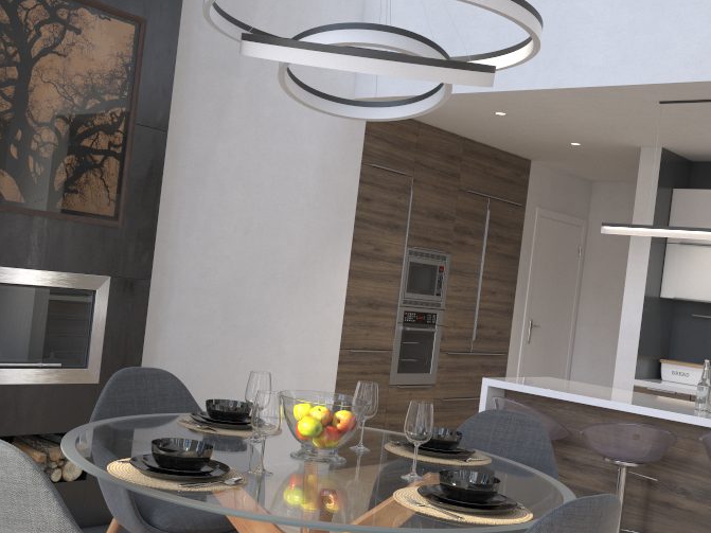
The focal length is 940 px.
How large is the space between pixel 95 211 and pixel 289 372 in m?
2.01

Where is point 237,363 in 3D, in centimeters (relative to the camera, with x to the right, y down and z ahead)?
(-70, 58, 555)

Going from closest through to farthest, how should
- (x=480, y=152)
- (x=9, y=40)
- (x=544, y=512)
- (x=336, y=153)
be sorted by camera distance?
(x=544, y=512), (x=9, y=40), (x=336, y=153), (x=480, y=152)

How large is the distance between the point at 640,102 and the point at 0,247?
139 inches

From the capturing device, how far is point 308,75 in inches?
229

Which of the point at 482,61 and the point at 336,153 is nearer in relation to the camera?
the point at 482,61

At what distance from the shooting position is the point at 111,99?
14.2ft

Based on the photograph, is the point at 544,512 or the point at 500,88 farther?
the point at 500,88

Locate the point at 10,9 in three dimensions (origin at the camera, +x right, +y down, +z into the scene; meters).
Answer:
(-1.44, -1.07, 3.89)

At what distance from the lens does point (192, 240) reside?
5.20 meters

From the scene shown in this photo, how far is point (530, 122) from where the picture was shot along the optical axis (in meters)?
6.34

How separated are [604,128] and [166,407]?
12.7 feet

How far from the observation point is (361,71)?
2.46 m

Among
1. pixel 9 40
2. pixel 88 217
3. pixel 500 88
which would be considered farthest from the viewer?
pixel 500 88

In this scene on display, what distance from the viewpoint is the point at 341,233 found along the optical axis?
6187 mm

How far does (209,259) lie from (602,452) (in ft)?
7.72

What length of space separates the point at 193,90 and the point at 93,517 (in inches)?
90.5

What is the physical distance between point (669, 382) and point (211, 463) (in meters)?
5.16

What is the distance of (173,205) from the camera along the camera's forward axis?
5.07 m

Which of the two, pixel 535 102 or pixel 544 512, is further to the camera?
pixel 535 102

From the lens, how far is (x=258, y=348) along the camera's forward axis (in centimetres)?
567

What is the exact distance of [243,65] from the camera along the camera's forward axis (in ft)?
17.7

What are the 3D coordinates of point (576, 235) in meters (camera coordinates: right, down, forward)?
(2.05, -0.28, 8.80)
